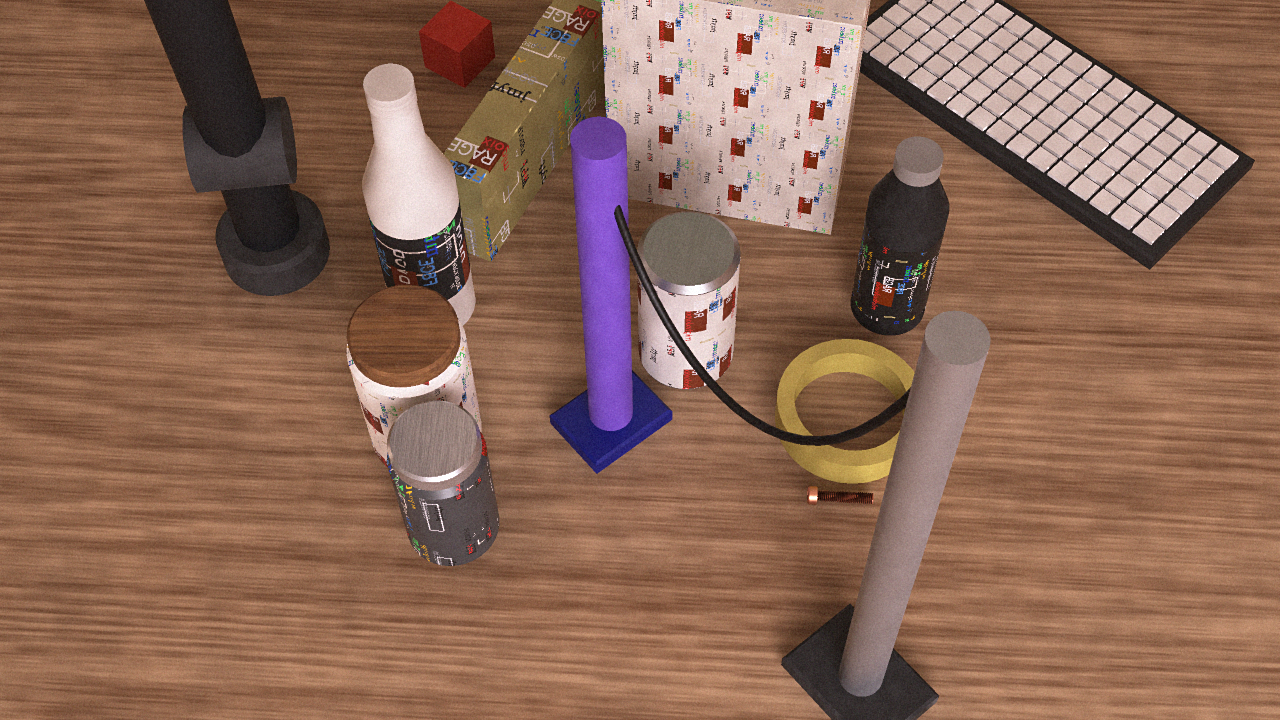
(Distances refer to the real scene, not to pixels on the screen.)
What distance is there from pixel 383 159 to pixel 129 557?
31.0 centimetres

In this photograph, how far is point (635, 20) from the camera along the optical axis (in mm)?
1047

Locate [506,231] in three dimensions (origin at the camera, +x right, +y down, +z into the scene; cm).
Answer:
(-9.7, -9.4, 118.2)

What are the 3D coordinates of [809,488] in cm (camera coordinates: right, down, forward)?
(11.1, 8.4, 106.3)

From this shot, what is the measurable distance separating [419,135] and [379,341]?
0.422 ft

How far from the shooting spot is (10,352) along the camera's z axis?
113.9 cm

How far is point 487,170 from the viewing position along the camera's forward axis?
1106 millimetres

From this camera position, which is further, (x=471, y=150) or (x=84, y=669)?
(x=471, y=150)

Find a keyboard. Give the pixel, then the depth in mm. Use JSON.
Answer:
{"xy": [1053, 119], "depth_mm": 1223}

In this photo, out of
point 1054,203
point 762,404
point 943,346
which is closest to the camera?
point 943,346

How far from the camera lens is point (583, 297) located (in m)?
0.96

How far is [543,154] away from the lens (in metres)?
1.19

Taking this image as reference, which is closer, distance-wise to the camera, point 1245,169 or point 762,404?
point 762,404

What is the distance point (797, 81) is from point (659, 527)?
30.5cm

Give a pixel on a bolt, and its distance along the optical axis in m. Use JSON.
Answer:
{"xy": [837, 496], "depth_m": 1.063}

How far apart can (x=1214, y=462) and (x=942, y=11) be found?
16.76 inches

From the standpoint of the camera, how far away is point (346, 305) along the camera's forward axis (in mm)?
1158

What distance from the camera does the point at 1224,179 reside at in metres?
1.20

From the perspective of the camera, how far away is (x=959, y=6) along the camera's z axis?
50.65 inches
